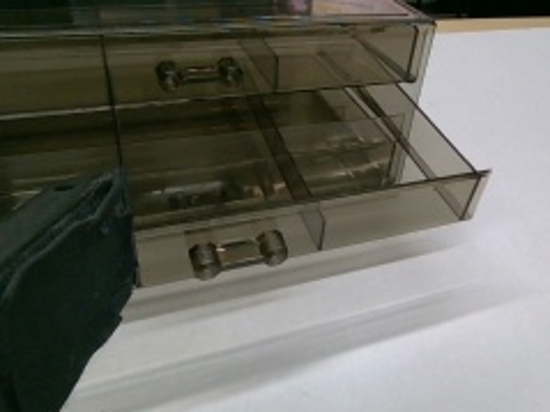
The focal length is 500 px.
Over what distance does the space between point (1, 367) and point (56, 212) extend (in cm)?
2.2

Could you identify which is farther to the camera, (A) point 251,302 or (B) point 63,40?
(A) point 251,302

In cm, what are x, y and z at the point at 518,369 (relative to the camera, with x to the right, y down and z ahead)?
(10.4, 7.0, 20.4)

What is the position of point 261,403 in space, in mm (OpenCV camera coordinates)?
(-4, 74, 193)

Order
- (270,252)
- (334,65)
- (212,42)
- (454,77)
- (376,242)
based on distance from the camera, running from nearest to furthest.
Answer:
(270,252) < (212,42) < (334,65) < (376,242) < (454,77)

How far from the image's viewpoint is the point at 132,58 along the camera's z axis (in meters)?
0.206

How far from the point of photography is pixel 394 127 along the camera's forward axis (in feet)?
0.887

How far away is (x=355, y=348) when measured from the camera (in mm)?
211

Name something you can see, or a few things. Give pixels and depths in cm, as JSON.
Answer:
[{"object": "metal handle", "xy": [238, 252], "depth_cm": 18.9}]

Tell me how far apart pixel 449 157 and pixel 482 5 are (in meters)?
1.460

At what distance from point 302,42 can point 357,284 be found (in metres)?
0.116

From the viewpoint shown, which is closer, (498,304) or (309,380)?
(309,380)

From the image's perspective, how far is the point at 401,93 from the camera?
0.260 metres

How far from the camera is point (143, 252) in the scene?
7.14 inches

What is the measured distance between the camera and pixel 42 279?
0.072 metres

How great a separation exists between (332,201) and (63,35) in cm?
11.7

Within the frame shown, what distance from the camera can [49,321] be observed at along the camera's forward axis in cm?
7.3

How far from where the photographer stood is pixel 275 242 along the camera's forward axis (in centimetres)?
19.0
